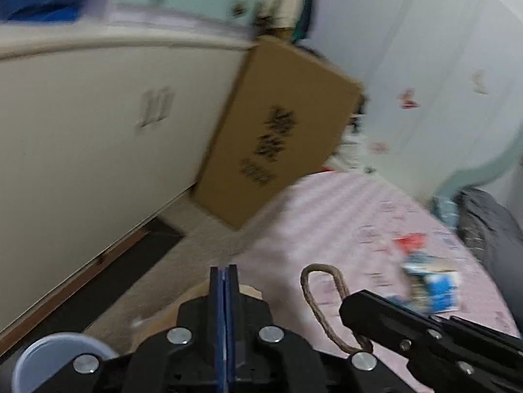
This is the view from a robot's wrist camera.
- the cardboard box range from camera (inches): 41.9
- the cardboard box width (inches): 17.4
